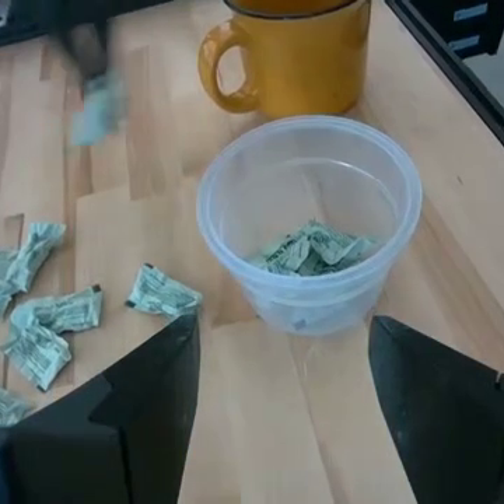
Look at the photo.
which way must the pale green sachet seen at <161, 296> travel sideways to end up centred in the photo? right
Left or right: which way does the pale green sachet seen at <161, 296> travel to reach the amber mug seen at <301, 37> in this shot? right
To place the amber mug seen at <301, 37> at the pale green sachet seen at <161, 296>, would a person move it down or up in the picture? down
